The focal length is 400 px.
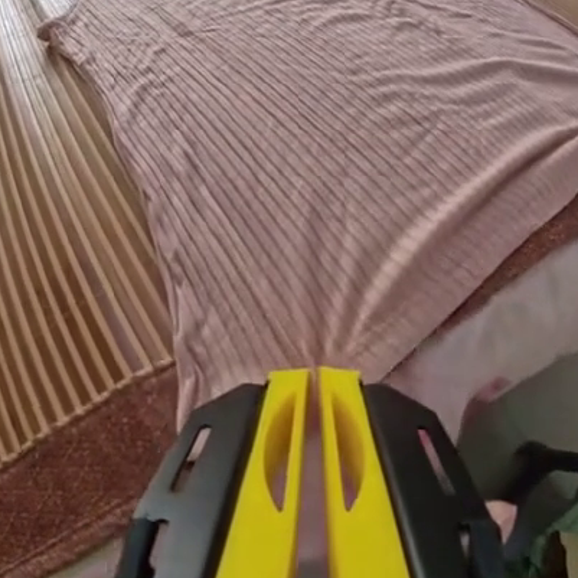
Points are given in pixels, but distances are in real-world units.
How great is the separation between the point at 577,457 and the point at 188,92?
3.040ft

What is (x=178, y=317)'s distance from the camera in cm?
26.4

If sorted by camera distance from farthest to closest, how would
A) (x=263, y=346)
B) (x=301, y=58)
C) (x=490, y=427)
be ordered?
(x=490, y=427) → (x=301, y=58) → (x=263, y=346)

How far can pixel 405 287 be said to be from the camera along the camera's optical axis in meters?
0.260

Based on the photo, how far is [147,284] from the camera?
280 millimetres

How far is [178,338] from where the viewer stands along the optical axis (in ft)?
0.840

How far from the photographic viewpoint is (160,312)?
0.271 m

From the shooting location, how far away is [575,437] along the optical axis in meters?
0.830

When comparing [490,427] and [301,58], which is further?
[490,427]

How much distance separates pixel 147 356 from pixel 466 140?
0.297m

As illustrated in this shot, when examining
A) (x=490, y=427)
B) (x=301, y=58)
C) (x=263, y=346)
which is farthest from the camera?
(x=490, y=427)

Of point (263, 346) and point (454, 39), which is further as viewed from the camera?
point (454, 39)

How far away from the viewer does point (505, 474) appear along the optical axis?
2.652 feet

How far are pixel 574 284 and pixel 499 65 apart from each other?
0.775 feet

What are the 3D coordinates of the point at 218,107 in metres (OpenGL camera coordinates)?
(-0.062, 0.160, -0.342)

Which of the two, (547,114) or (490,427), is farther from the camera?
(490,427)

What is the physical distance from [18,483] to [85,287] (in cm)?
14.6

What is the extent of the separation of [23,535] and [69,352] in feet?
0.425

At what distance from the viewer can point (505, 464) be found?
81.9 cm

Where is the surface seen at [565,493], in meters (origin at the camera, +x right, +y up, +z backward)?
(0.667, -0.457, -0.740)

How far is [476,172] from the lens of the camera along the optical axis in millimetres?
299

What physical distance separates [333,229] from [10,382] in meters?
0.255

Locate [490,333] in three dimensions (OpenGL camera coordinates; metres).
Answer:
(0.145, -0.028, -0.269)
